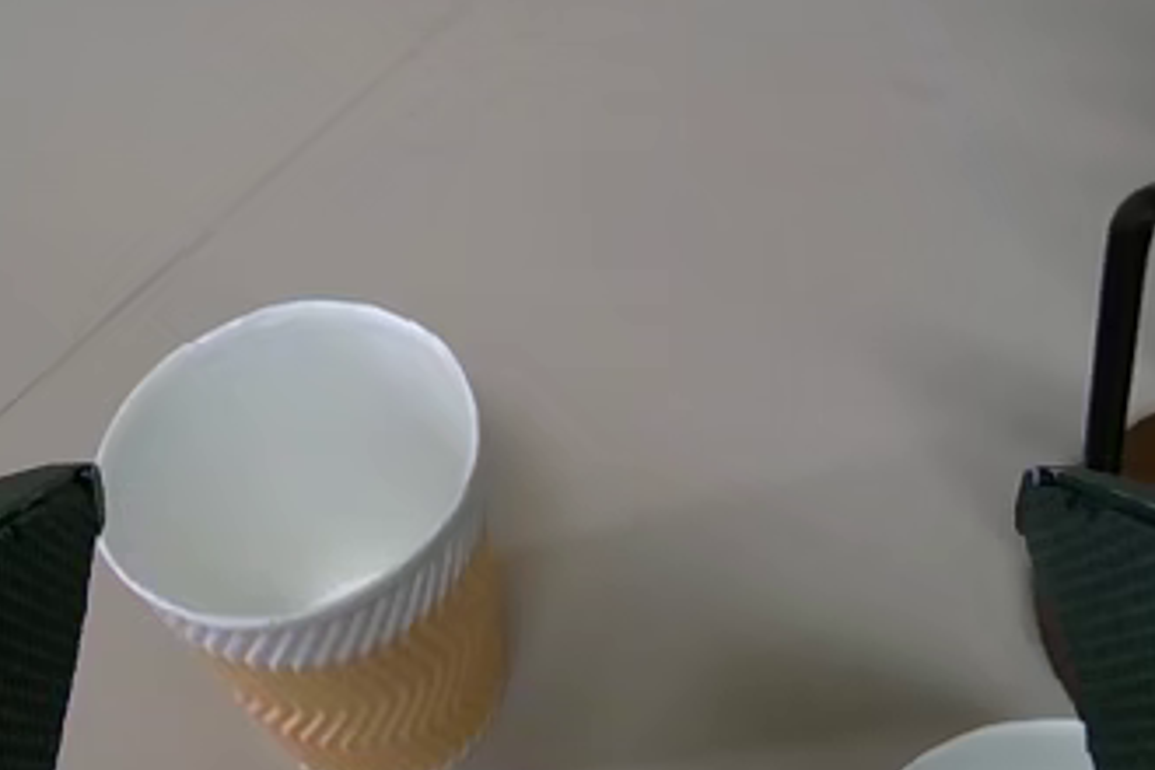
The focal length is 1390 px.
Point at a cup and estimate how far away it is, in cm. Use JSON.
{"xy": [288, 467], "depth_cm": 28.7}
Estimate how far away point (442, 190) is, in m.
0.414
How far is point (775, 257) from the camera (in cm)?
36.5
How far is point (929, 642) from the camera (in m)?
0.291
